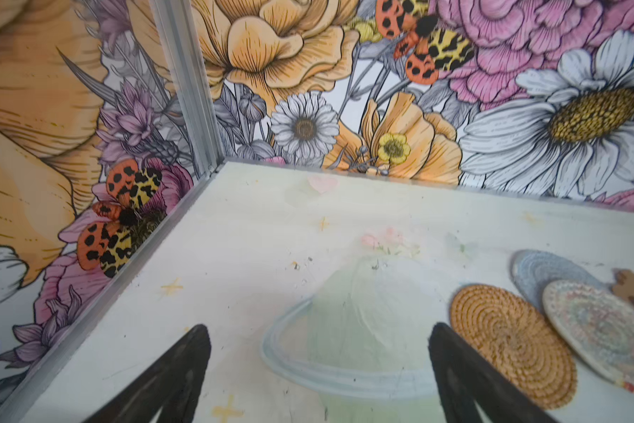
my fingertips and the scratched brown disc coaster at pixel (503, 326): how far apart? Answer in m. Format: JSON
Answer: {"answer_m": 0.248}
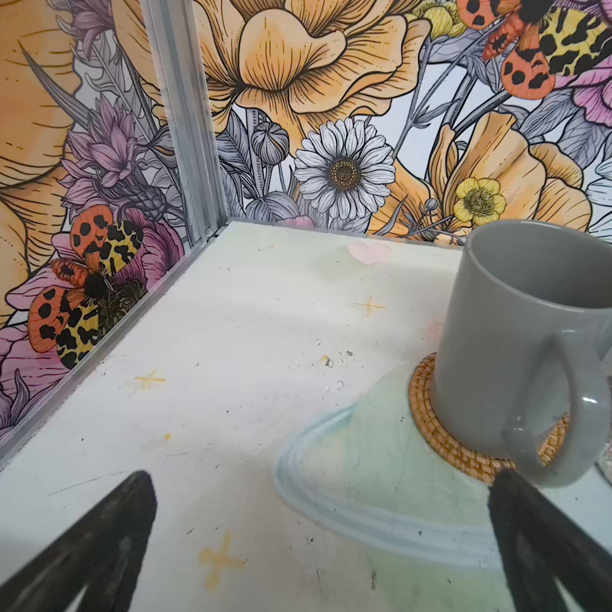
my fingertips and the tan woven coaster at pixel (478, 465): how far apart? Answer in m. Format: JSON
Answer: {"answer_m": 0.157}
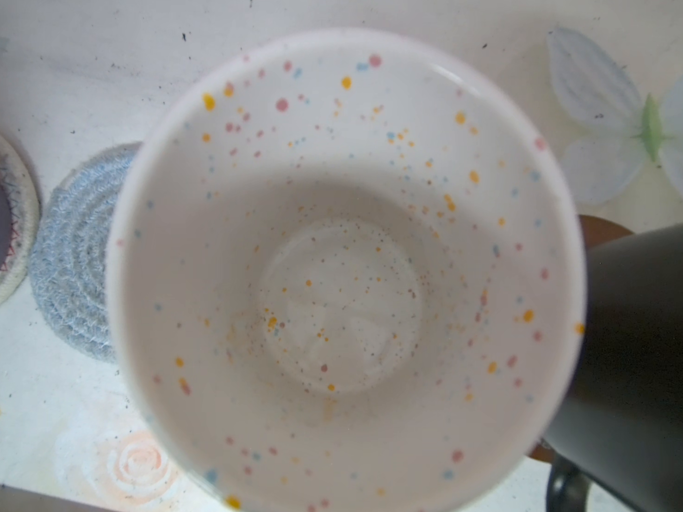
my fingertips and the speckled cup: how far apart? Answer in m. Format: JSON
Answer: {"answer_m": 0.072}
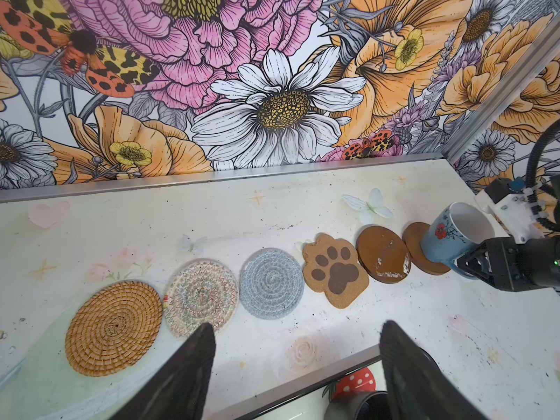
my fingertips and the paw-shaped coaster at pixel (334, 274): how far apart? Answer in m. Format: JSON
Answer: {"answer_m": 0.334}
